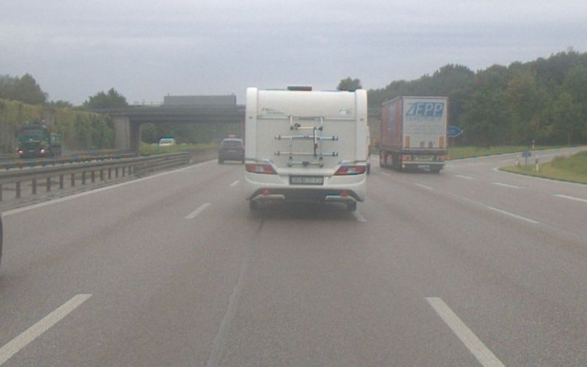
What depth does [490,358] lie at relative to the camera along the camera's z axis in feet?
28.5

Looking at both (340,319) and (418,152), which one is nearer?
(340,319)

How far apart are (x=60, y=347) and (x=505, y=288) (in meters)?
5.62

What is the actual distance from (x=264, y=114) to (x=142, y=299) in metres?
11.4

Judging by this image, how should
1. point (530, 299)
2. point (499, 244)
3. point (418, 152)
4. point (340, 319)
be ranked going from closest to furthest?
point (340, 319) → point (530, 299) → point (499, 244) → point (418, 152)

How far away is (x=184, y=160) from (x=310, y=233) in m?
55.5

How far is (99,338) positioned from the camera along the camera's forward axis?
30.9ft

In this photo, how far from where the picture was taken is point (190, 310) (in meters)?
11.1

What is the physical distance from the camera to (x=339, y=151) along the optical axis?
2312 centimetres

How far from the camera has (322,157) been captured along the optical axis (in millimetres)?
23105

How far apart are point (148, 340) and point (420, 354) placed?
2.08 metres

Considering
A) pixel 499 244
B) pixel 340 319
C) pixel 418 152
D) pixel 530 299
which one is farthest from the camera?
pixel 418 152

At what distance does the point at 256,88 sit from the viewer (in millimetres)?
23212

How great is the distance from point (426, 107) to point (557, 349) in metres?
55.8

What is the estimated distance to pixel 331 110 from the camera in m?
23.1

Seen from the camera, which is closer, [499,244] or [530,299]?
[530,299]

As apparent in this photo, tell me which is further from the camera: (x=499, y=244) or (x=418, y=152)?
(x=418, y=152)

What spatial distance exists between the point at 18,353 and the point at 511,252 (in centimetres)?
995

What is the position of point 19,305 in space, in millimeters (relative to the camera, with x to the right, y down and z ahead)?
(-2513, 1063, 11286)

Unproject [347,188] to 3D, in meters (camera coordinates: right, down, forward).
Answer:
(1.02, 0.08, 23.04)

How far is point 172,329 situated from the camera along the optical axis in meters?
9.89

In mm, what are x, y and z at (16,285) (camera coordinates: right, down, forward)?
(-2880, 1014, 12795)

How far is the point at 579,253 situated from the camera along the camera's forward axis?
17217 mm
